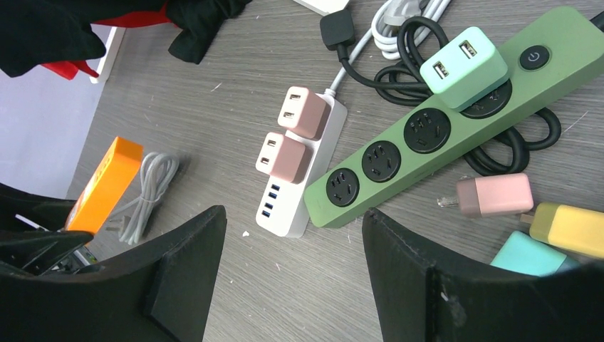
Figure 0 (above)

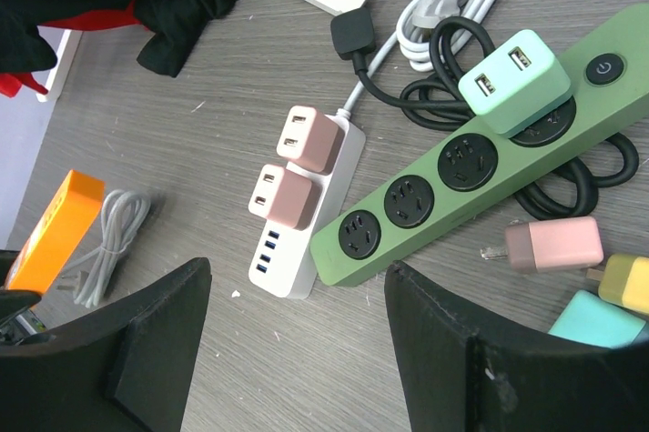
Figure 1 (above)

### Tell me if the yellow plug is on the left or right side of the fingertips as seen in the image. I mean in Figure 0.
right

